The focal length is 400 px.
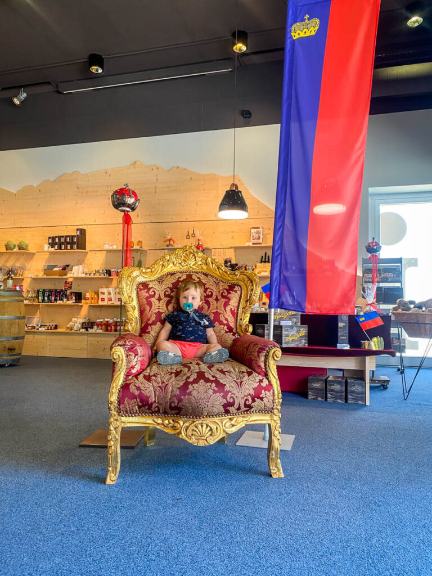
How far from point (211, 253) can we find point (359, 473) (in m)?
5.00

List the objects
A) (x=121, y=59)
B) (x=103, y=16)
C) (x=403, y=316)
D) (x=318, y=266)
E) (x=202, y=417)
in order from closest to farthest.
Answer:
1. (x=202, y=417)
2. (x=318, y=266)
3. (x=403, y=316)
4. (x=103, y=16)
5. (x=121, y=59)

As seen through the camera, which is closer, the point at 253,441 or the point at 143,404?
the point at 143,404

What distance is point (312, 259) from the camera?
2.50m

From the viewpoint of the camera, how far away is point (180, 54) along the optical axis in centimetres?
591

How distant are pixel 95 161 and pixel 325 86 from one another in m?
5.83

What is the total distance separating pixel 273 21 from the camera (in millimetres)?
5184

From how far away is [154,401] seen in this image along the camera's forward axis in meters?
2.08

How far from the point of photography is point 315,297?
8.20ft

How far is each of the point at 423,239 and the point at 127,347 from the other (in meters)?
6.19

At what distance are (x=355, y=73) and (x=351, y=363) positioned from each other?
2.65 m

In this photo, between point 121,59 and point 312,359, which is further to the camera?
point 121,59

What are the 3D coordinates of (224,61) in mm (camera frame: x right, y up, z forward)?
(130, 3386, 6008)

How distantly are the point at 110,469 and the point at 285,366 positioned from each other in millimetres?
2665

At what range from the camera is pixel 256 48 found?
18.7ft

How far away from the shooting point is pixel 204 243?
22.8ft

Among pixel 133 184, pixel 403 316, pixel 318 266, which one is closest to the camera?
pixel 318 266

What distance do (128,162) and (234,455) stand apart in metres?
6.06

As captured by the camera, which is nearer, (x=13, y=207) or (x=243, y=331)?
(x=243, y=331)

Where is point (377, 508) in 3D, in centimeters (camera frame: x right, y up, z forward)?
(74, -101, 185)

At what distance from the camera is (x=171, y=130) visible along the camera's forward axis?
7.13 meters

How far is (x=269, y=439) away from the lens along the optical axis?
7.17ft

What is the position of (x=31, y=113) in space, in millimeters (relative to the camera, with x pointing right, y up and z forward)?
(-3533, 3329, 7699)
